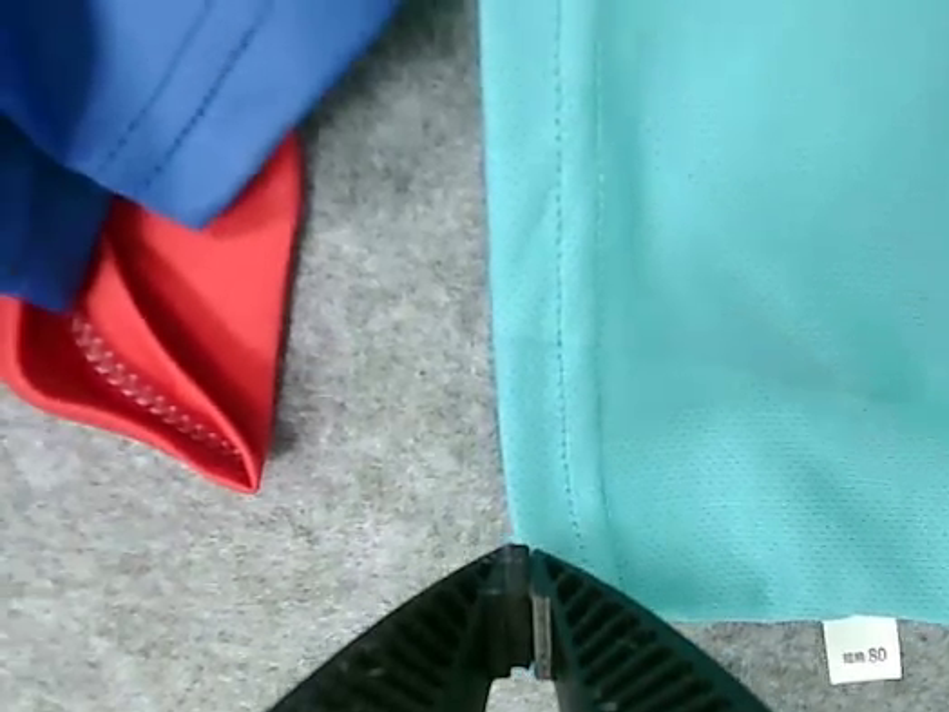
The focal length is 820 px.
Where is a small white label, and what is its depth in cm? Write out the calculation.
Location: (861, 645)
Endpoints: (826, 652), (898, 646)
Size in the image = √((898 − 826)² + (652 − 646)²) = 72 px
True size ≈ 1.6 cm
Depth = focal length × true size / size in the image = 820 × 1.6 / 72 = 18.2 cm
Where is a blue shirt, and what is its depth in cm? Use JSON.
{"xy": [147, 93], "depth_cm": 12.0}
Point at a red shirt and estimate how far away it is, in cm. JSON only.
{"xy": [165, 346], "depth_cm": 14.3}
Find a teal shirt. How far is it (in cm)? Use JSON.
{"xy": [815, 308], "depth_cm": 15.0}
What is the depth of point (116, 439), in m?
0.165
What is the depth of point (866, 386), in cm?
15.6
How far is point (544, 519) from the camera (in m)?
0.149
